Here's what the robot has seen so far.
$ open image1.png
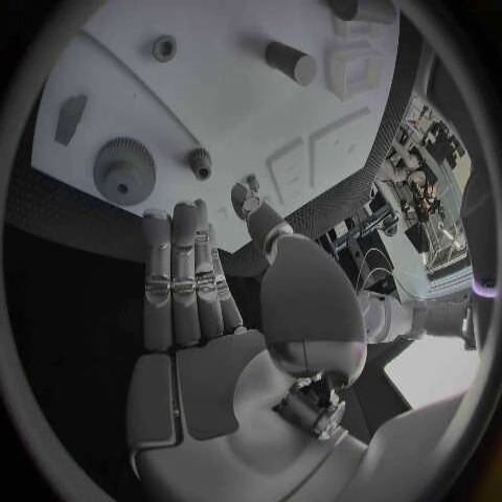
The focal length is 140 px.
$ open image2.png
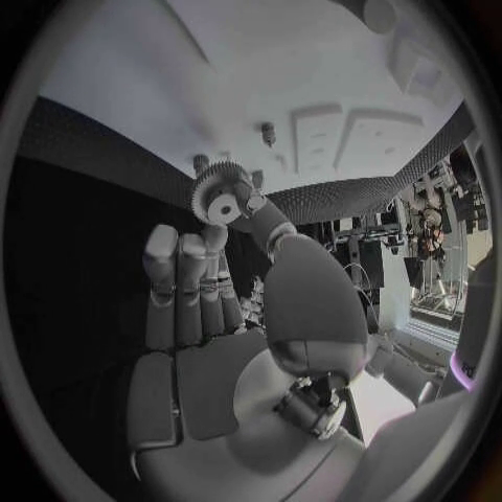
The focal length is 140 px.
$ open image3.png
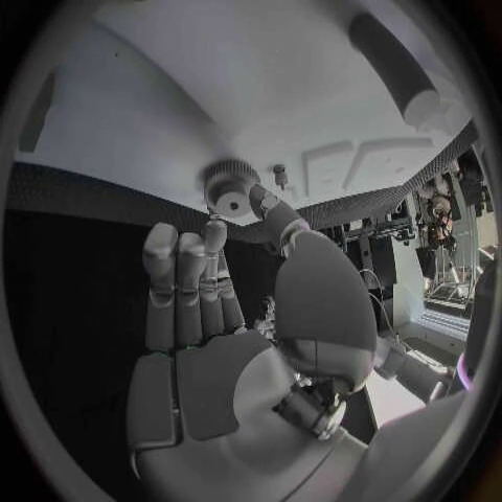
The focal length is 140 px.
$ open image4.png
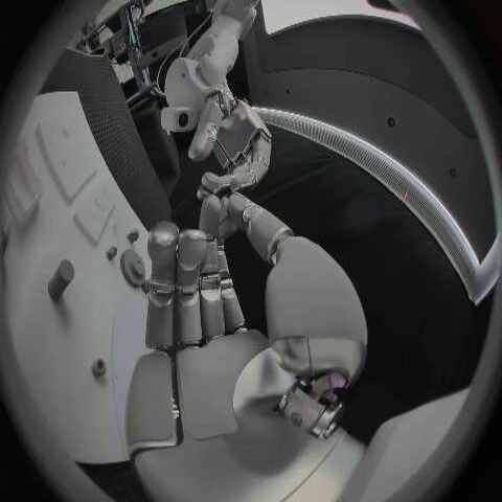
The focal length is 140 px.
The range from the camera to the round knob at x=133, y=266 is 21.5 cm.
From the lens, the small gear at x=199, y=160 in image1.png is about 11.8 cm away.
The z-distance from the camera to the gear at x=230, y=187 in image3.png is 12.1 cm.
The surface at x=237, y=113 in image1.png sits 9.8 cm from the camera.
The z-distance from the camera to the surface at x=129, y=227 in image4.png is 25.0 cm.
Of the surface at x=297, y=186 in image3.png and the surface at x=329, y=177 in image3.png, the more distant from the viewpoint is the surface at x=297, y=186 in image3.png.
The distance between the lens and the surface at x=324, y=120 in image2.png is 10.8 cm.
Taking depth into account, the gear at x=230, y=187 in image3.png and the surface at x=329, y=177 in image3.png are 12.7 cm apart.
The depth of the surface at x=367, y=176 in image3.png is 15.4 cm.
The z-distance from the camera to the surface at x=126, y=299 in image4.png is 17.9 cm.
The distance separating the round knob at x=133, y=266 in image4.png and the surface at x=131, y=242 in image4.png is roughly 6.0 cm.
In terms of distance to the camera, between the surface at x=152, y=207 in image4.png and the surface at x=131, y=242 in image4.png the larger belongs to the surface at x=152, y=207 in image4.png.
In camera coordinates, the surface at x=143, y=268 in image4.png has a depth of 23.9 cm.
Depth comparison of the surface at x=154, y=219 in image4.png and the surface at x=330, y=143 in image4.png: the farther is the surface at x=330, y=143 in image4.png.
